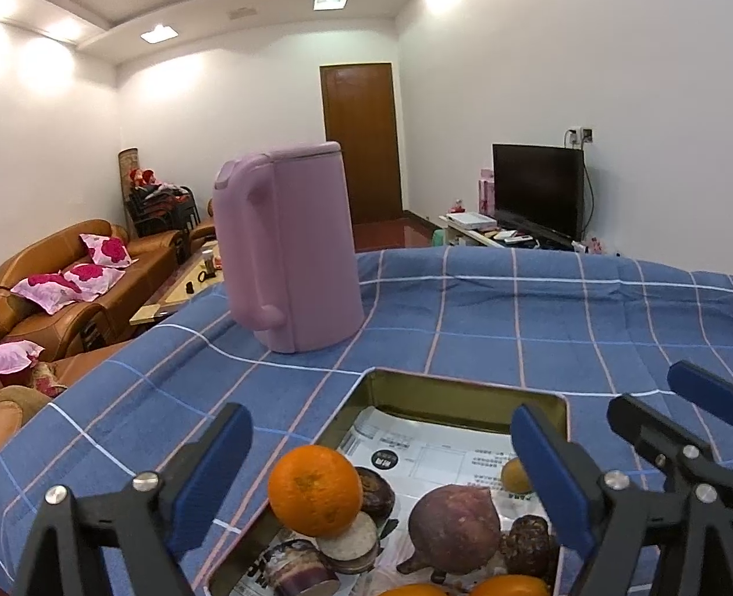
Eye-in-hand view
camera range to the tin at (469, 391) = 0.24 metres
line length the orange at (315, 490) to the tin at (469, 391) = 0.14 metres
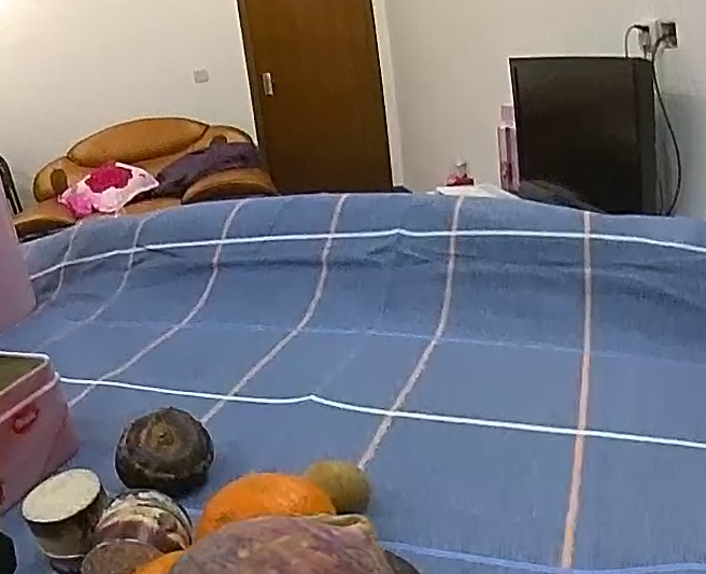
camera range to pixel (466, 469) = 0.26 metres
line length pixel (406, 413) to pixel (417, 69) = 3.82 metres
